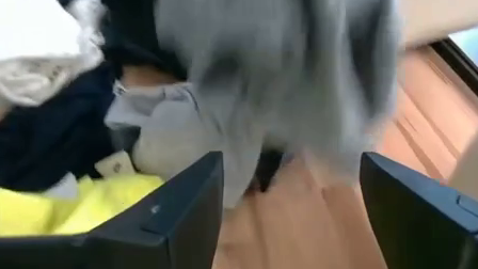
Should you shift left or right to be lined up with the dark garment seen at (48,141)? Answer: Left
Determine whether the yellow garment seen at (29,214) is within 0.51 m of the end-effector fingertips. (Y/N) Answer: Y
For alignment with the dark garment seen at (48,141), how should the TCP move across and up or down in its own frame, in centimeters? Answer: Left by 25.2 cm; down by 11.1 cm
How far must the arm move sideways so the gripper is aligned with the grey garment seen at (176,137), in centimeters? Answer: Left by 10.6 cm
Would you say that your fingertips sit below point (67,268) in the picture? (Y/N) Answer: N
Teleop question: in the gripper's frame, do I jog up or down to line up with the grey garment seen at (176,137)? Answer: Down
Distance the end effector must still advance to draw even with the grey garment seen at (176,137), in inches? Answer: 8.7 in
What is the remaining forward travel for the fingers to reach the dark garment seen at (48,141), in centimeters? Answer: 23.9 cm
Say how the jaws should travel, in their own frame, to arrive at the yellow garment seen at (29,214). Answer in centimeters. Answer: Left by 19.9 cm; down by 11.6 cm; forward by 12.4 cm
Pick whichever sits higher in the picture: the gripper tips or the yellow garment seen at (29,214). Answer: The gripper tips
